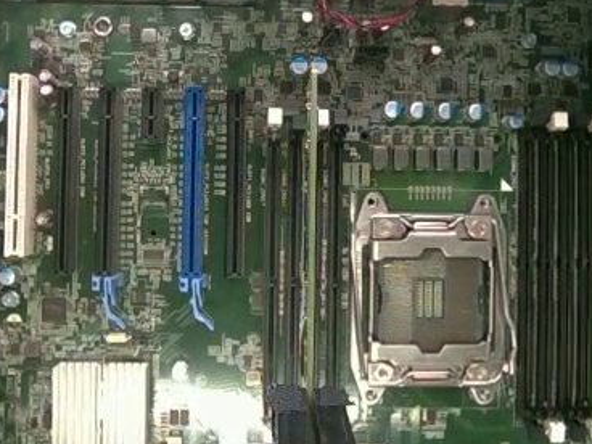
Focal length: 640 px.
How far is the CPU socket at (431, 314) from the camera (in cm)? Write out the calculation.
Real size ≈ 8.3 cm
Edge pixels: (422, 214), (438, 384)
Size in pixels = √((438 - 422)² + (384 - 214)²) = 171 px
Depth = focal length × real size / size in pixels = 640 × 8.3 / 171 = 31.1 cm
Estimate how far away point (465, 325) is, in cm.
30.9
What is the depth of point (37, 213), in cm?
30.6
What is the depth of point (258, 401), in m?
0.307
